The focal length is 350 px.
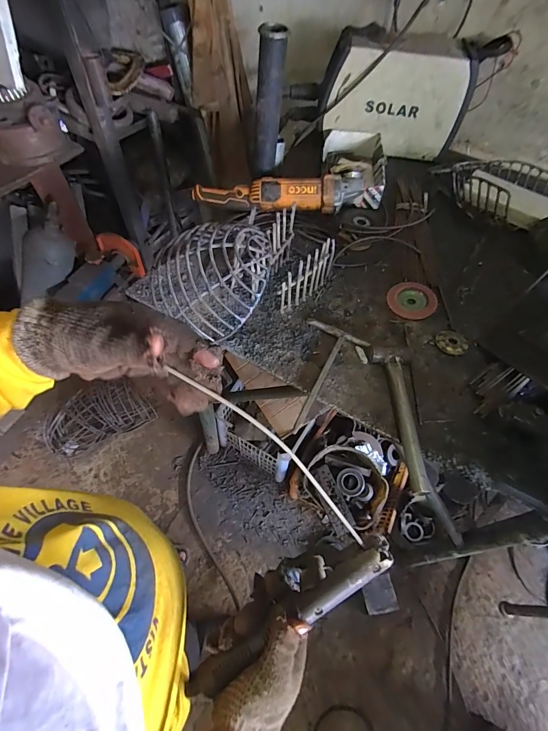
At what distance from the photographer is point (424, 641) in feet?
3.58

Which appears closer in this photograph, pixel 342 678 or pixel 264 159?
pixel 264 159

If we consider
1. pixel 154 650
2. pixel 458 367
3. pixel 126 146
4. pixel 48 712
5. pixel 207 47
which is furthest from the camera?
pixel 126 146

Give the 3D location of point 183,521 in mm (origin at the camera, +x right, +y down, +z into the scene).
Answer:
(-323, 554, 1258)

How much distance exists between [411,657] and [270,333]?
1.13 metres

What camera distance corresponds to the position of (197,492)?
4.304ft

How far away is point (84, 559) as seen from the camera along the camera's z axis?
0.29m

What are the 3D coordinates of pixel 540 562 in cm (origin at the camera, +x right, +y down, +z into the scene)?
(90.7, 66.9, 120.1)

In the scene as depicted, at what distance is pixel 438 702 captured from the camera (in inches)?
40.03

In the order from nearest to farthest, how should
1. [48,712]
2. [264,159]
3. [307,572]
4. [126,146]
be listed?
[48,712] < [307,572] < [264,159] < [126,146]

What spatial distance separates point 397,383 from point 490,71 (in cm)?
83.5

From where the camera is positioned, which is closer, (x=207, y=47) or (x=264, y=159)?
(x=264, y=159)

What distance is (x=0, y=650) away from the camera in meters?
0.19

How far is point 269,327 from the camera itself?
0.63m

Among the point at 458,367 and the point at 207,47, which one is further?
the point at 207,47

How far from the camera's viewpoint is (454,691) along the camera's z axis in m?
1.03

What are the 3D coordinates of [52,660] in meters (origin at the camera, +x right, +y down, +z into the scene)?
(-0.136, 0.181, 0.217)

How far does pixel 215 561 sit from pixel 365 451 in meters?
0.64

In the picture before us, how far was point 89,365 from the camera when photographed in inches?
11.13

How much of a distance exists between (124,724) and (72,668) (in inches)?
1.97

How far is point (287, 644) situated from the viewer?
1.060 feet

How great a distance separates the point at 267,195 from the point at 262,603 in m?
0.71

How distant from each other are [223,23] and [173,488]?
1464 millimetres
